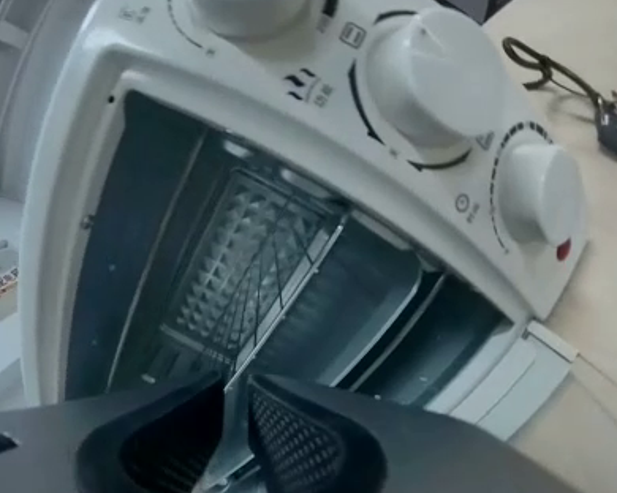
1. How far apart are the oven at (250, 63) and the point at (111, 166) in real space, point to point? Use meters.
0.067 m
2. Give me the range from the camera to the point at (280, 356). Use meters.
0.346 m
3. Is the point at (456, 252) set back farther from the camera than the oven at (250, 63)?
Yep
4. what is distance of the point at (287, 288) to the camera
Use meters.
0.334 m
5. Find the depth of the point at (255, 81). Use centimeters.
6.0 cm
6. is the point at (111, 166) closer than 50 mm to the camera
Nope
